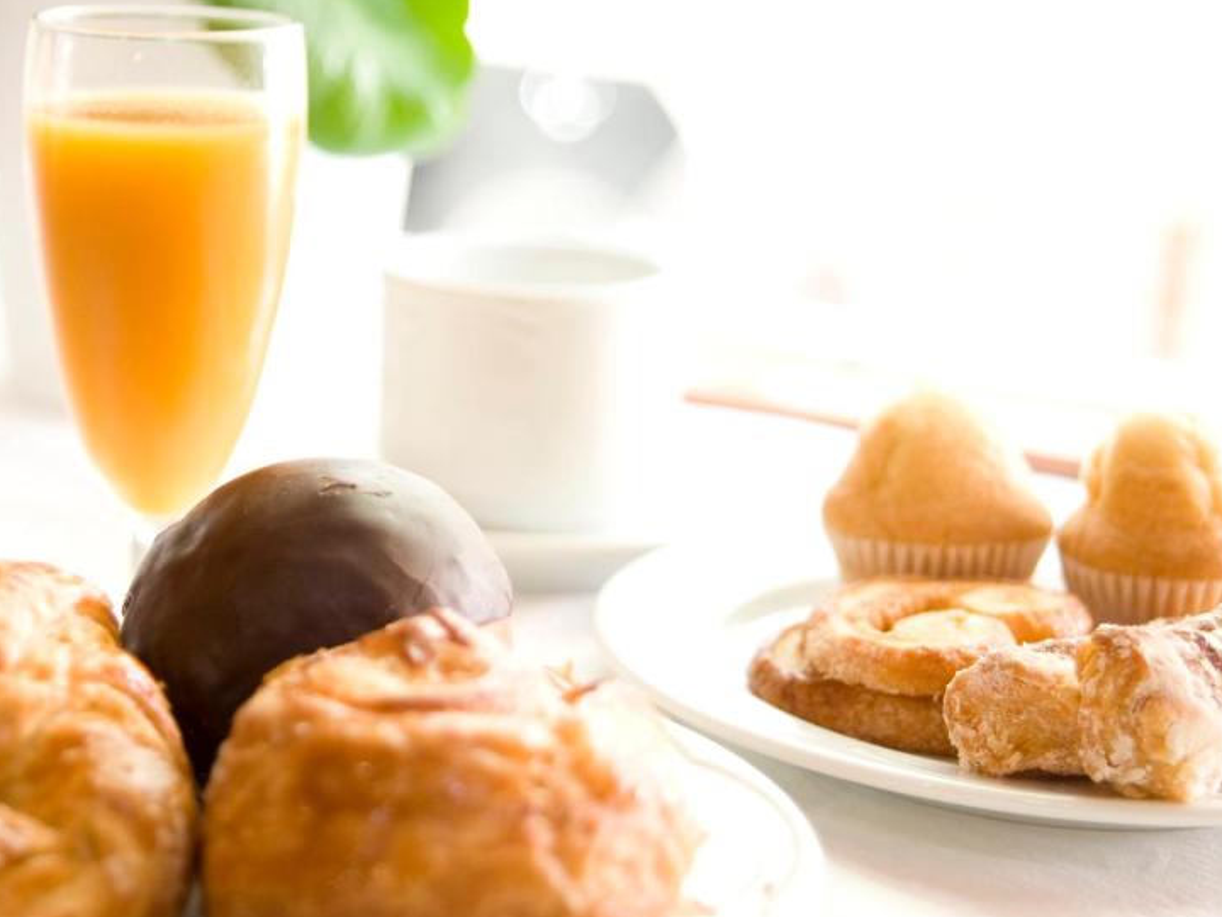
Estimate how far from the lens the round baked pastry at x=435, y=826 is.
51.4 cm

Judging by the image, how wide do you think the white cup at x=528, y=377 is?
7.7 cm

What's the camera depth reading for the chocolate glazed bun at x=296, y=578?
59.1 cm

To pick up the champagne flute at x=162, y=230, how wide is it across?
6.2 cm

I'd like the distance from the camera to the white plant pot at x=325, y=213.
93.9 cm

